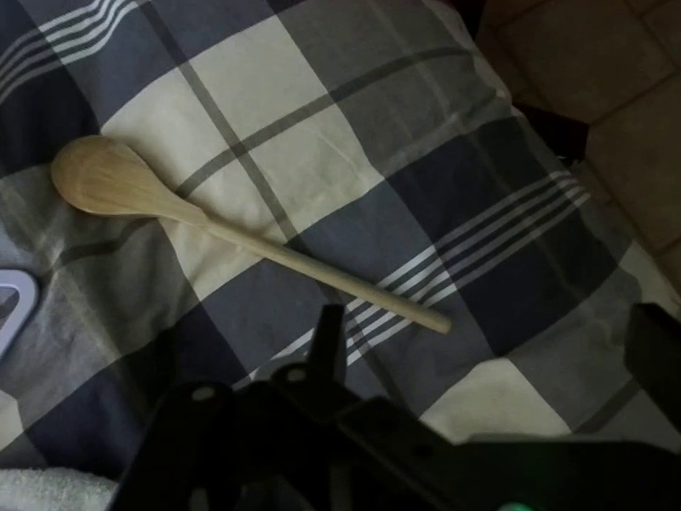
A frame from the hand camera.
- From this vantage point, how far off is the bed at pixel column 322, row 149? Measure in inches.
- It's about 15.2 inches away.
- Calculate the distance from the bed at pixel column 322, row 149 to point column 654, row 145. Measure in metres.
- ~0.999 metres
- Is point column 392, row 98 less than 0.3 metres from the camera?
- no
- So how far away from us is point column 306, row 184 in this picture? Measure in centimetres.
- The depth is 38.2 centimetres.
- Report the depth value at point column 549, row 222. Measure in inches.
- Maybe 15.5 inches.
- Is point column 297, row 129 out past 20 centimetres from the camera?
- yes
